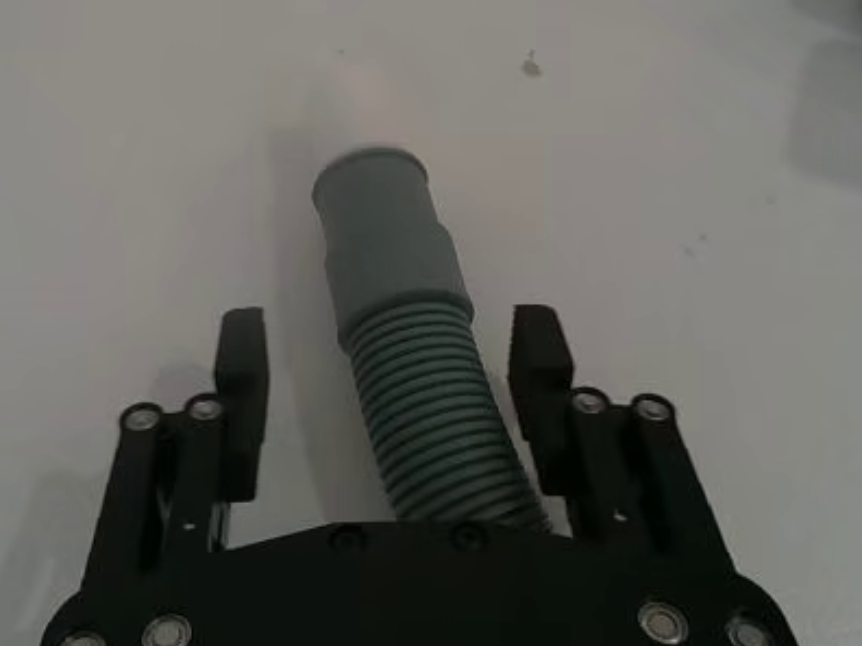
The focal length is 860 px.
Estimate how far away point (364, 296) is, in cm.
15.8
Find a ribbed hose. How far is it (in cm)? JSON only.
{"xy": [445, 455], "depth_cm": 14.5}
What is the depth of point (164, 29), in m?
0.224
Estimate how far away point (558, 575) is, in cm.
10.2
